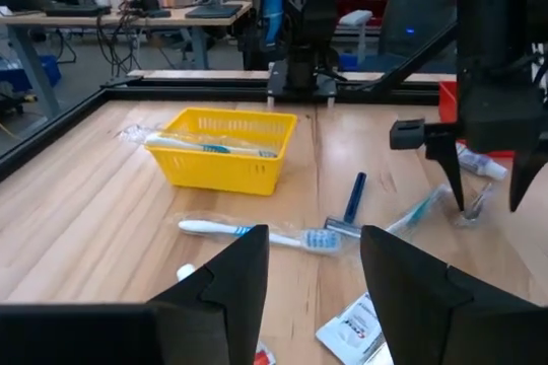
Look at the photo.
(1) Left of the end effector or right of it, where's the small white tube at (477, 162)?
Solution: Right.
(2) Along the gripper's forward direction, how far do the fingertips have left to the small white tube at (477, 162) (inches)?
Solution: 11.4 inches.
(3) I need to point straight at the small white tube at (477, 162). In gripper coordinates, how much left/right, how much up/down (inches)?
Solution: Right: 8.8 inches; down: 2.2 inches.
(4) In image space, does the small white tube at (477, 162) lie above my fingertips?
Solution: Yes.
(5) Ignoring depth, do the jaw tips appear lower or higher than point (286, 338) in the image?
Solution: Higher.
